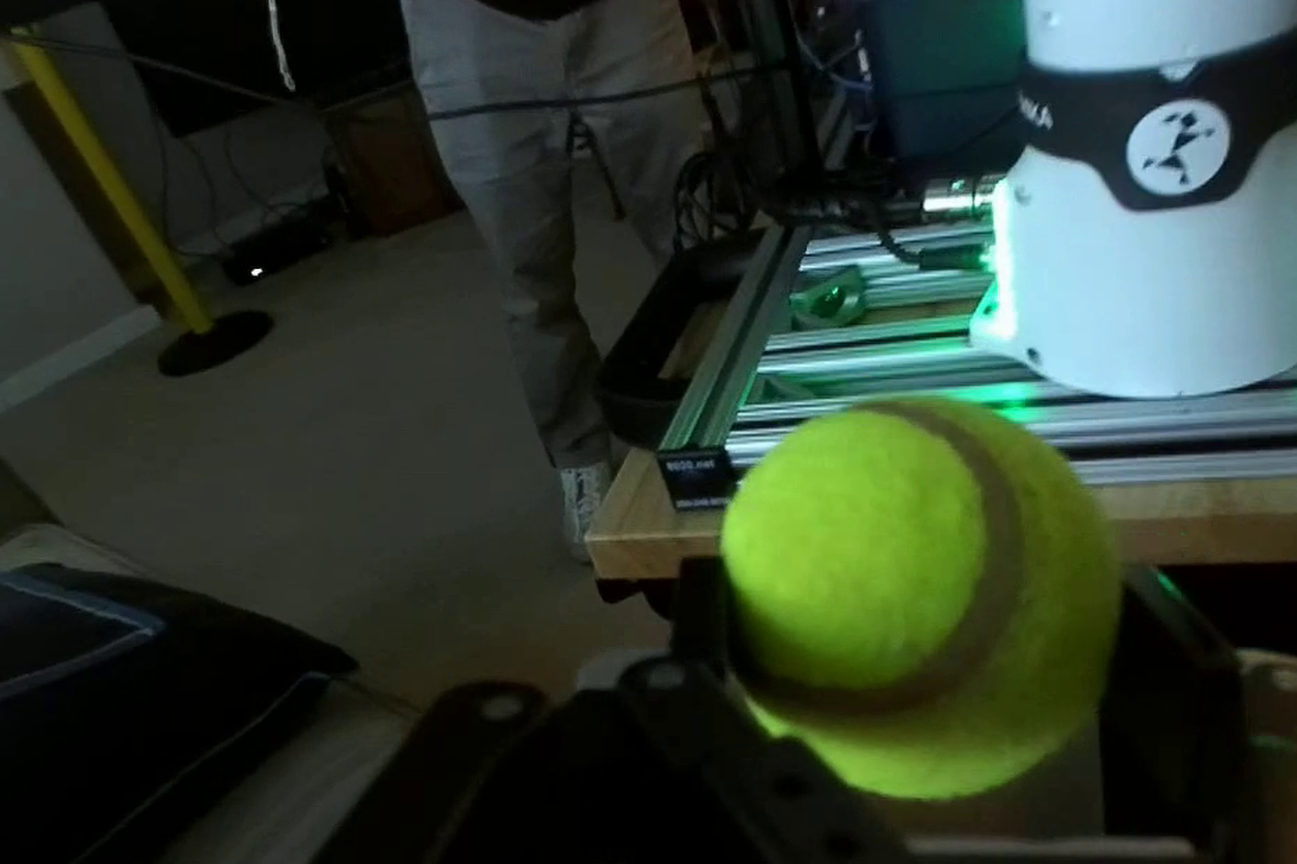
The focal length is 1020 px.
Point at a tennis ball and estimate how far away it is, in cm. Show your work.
Pixel: (920, 552)
Opposite edges: (898, 401), (953, 797)
Size in pixels = sqrt((953 - 898)^2 + (797 - 401)^2) = 400 px
Real size ≈ 6.0 cm
Depth = focal length * real size / size in pixels = 1020 * 6.0 / 400 = 15.3 cm
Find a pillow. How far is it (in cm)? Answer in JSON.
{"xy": [53, 715], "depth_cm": 77.4}
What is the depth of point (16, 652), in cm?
81.6
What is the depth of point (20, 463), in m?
2.84
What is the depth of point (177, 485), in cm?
244.5
